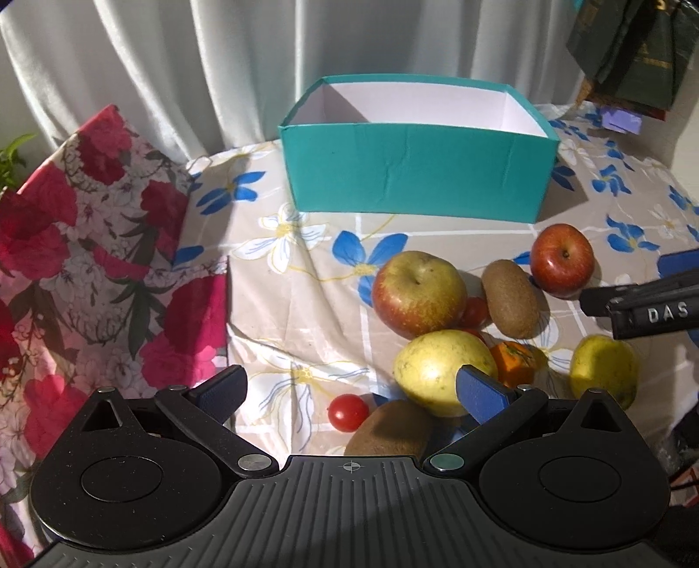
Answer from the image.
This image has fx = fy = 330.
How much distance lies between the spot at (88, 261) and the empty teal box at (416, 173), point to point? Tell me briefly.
Estimated: 33.9 centimeters.

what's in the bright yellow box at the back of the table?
the box is teal, not yellow

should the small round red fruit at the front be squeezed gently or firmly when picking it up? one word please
gently

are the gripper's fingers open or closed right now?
open, fingers spread apart

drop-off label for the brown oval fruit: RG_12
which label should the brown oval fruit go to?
it should go to RG_12.

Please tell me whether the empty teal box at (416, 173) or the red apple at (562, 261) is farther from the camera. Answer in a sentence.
The empty teal box is further.

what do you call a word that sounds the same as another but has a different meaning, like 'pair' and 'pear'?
a homophone

